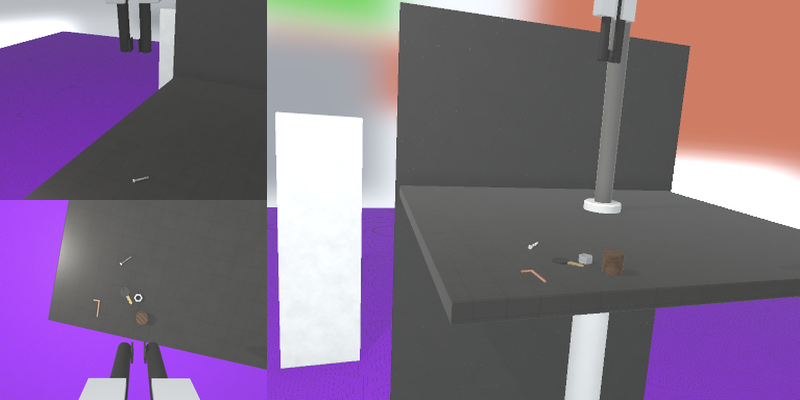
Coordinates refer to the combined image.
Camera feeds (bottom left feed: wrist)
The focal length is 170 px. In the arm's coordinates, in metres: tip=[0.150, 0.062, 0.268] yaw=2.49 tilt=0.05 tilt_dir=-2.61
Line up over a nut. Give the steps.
Nut: at (137, 300)
Spot straight below the gripper: (136, 302)
Gap right in the picture ~ 0.003 m
Gap up in the picture ~ 0.007 m
Picture right, in the arm's axes = (cos(yaw), sin(yaw)) = (cos(2.49), sin(2.49)) = (-0.795, 0.606)
Picture up, in the arm's axes = (-sin(yaw), cos(yaw)) = (-0.606, -0.795)
Move = gap right * picture right + gap up * picture up = 0.003 * (-0.795, 0.606) + 0.007 * (-0.606, -0.795) = (-0.007, -0.004) m
New position = tip + move = (0.150, 0.062) + (-0.007, -0.004) = (0.143, 0.058) m
Length of the move = sqrt((-0.007)**2 + (-0.004)**2) = 0.008 m
Lined up before the move (within 0.02 m)? 0.008 < 0.02, so yes
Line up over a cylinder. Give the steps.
Cylinder: at (142, 317)
Spot straight below the gripper: (136, 302)
Gap right in the picture ~ 0.015 m
Gap up in the picture ~ -0.034 m
Picture right, in the arm's axes = (cos(yaw), sin(yaw)) = (cos(2.49), sin(2.49)) = (-0.795, 0.606)
Picture up, in the arm's axes = (-sin(yaw), cos(yaw)) = (-0.606, -0.795)
Move = gap right * picture right + gap up * picture up = 0.015 * (-0.795, 0.606) + (-0.034) * (-0.606, -0.795) = (0.009, 0.036) m
New position = tip + move = (0.150, 0.062) + (0.009, 0.036) = (0.159, 0.098) m
Length of the move = sqrt(0.009**2 + 0.036**2) = 0.037 m
Lined up before the move (within 0.02 m)? 0.037 >= 0.02, so no
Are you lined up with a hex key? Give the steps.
Hex key: at (98, 306)
Spot straight below the gripper: (136, 302)
Gap right in the picture ~ -0.098 m
Gap up in the picture ~ -0.010 m
Picture right, in the arm's axes = (cos(yaw), sin(yaw)) = (cos(2.49), sin(2.49)) = (-0.795, 0.606)
Picture up, in the arm's axes = (-sin(yaw), cos(yaw)) = (-0.606, -0.795)
Move = gap right * picture right + gap up * picture up = -0.098 * (-0.795, 0.606) + (-0.010) * (-0.606, -0.795) = (0.084, -0.051) m
New position = tip + move = (0.150, 0.062) + (0.084, -0.051) = (0.234, 0.011) m
Length of the move = sqrt(0.084**2 + (-0.051)**2) = 0.098 m
Lined up (within 0.02 m)? 0.098 >= 0.02, so no
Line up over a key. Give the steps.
Key: at (125, 293)
Spot straight below the gripper: (136, 302)
Gap right in the picture ~ -0.026 m
Gap up in the picture ~ 0.023 m
Picture right, in the arm's axes = (cos(yaw), sin(yaw)) = (cos(2.49), sin(2.49)) = (-0.795, 0.606)
Picture up, in the arm's axes = (-sin(yaw), cos(yaw)) = (-0.606, -0.795)
Move = gap right * picture right + gap up * picture up = -0.026 * (-0.795, 0.606) + 0.023 * (-0.606, -0.795) = (0.007, -0.034) m
New position = tip + move = (0.150, 0.062) + (0.007, -0.034) = (0.157, 0.028) m
Length of the move = sqrt(0.007**2 + (-0.034)**2) = 0.035 m
Lined up before the move (within 0.02 m)? 0.035 >= 0.02, so no
